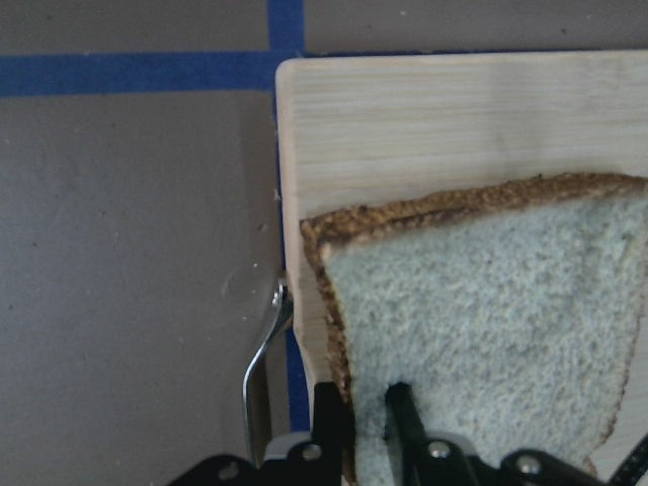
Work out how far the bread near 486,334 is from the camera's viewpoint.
14.2 centimetres

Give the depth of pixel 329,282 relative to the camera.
12.3 centimetres

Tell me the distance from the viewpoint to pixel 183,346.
15.6 centimetres

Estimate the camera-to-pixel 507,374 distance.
14.9 centimetres

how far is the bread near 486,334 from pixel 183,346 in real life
9.7 centimetres

